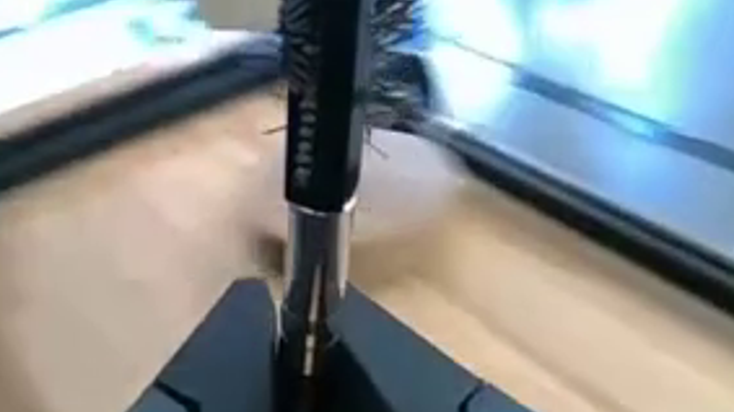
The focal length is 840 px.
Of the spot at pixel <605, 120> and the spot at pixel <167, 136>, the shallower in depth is the spot at pixel <167, 136>.
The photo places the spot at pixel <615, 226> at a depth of 52.6 cm.
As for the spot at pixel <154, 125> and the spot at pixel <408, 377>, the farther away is the spot at pixel <154, 125>.
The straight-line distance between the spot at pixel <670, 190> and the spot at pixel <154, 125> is 162.3 cm.
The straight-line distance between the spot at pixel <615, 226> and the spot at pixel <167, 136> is 38.0 cm.
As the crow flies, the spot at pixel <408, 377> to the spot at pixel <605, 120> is 242.9 cm.
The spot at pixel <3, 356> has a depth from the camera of 49.5 cm.
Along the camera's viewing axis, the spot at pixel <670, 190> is 209.9 cm out.
